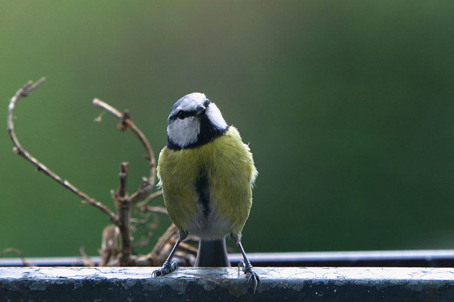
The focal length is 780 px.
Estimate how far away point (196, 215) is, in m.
0.331
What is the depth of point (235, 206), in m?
0.329
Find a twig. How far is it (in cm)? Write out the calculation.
Position in the image: (35, 161)
Edges: (10, 101), (112, 221)
Span in pixels = sqrt((112 - 10)^2 + (221 - 101)^2) = 157 px
True span ≈ 7.2 cm
Depth = focal length * true span / span in pixels = 780 * 7.2 / 157 = 35.8 cm
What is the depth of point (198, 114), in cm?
32.3
